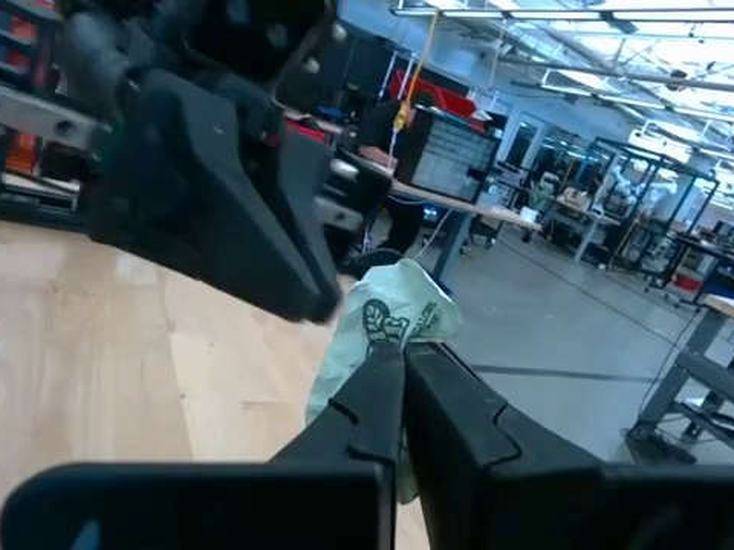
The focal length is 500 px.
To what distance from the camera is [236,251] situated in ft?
0.45

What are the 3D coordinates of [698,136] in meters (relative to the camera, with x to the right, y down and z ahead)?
(3.361, -1.407, 5.091)

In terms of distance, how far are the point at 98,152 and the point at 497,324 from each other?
3.23m

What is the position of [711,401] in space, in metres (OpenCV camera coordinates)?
(1.685, 0.618, 2.447)

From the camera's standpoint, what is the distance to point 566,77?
5.17 metres

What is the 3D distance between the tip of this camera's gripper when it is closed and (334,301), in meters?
0.04

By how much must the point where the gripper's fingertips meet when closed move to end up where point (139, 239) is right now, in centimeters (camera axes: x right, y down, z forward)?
(-7.8, -3.0, 4.3)

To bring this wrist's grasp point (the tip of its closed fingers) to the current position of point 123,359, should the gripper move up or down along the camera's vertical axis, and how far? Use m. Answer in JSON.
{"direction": "down", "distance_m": 0.049}

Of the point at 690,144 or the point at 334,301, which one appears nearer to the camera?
the point at 334,301

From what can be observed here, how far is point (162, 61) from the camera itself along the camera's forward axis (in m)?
0.18

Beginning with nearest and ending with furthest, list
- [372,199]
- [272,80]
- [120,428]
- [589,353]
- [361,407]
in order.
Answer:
[361,407]
[272,80]
[372,199]
[120,428]
[589,353]

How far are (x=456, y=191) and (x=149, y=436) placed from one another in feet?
8.07

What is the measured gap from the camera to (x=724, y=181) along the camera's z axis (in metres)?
5.10

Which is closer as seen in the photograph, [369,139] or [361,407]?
[361,407]

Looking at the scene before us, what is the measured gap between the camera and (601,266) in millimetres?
5594

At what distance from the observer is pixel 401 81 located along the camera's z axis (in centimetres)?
456.6

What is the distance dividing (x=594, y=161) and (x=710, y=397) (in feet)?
11.38

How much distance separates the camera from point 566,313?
401.7cm

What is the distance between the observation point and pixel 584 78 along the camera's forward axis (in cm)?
516.4

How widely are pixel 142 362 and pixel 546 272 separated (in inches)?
204.33

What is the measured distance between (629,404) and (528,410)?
2.815ft

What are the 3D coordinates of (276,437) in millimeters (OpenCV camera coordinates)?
(-68, 122, 366)

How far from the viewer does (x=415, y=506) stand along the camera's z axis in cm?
35.1

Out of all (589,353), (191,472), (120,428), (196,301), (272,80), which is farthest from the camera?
(589,353)

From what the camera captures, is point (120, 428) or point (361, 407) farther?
point (120, 428)

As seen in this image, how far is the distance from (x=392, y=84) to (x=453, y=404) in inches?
192.12

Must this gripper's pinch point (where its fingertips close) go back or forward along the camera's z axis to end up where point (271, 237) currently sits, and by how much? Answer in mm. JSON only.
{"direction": "forward", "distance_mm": 26}
